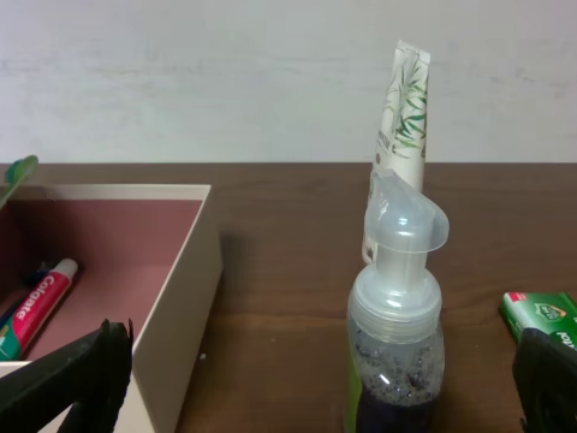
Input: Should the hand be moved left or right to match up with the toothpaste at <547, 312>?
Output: right
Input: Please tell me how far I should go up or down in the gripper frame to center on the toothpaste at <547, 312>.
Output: 123 millimetres down
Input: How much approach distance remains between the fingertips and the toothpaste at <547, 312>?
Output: 172 millimetres
